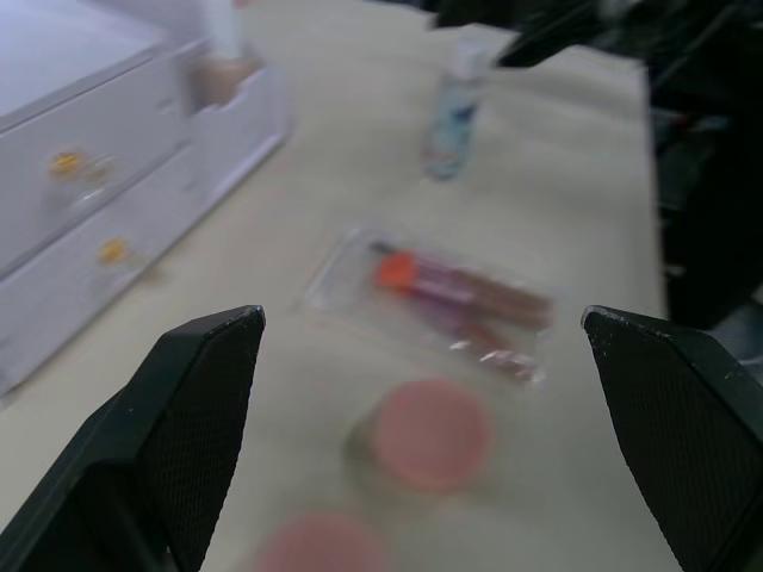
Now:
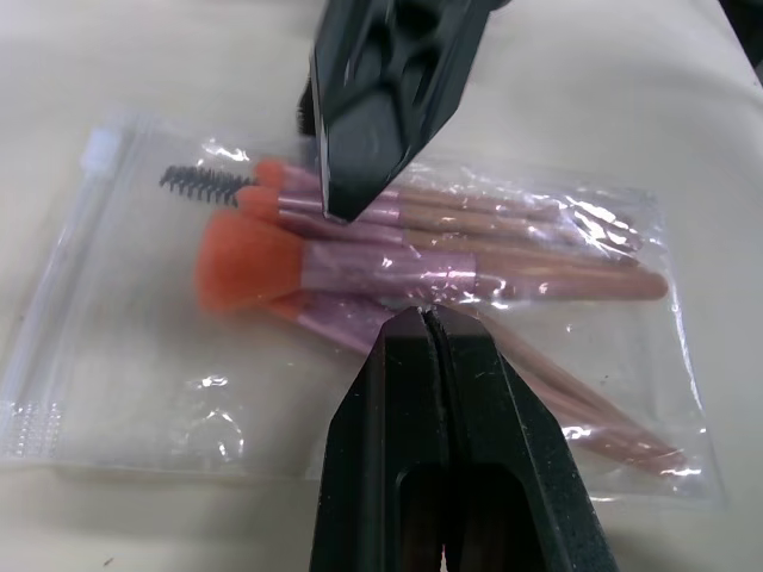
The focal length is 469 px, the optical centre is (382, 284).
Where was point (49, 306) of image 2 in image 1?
[312, 289]
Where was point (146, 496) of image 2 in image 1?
[344, 355]
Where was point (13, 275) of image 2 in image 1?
[298, 276]
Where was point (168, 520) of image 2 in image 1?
[351, 364]
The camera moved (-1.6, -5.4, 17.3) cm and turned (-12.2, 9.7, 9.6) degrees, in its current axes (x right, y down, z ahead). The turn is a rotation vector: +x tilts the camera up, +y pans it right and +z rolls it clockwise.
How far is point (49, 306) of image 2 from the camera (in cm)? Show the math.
Match in image 1: (312, 289)
Lens distortion: small
Without the rotation = (312, 289) rotated by (12.2, -9.7, -9.6) degrees = (219, 206)
Disparity in x = 219 - 49 = 170 px
Pixels from centre = 219 - 382 = -163 px
Depth = (focal length * move right - pixels from centre * move ahead) / disparity = (469 * (-1.6) - (-163) * 17.3) / 170 = (-750.4 - (-2819.9)) / 170 = 2069.5 / 170 = 12.2 cm
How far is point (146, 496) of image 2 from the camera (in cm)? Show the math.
Match in image 1: (344, 355)
Lens distortion: small
Without the rotation = (344, 355) rotated by (12.2, -9.7, -9.6) degrees = (267, 268)
Disparity in y = 268 - 496 = -228 px
Pixels from centre = 268 - 284 = -16 px
Depth = (focal length * move down - pixels from centre * move ahead) / disparity = (469 * (-5.4) - (-16) * 17.3) / (-228) = (-2532.6 - (-276.8)) / (-228) = -2255.8 / (-228) = 9.9 cm
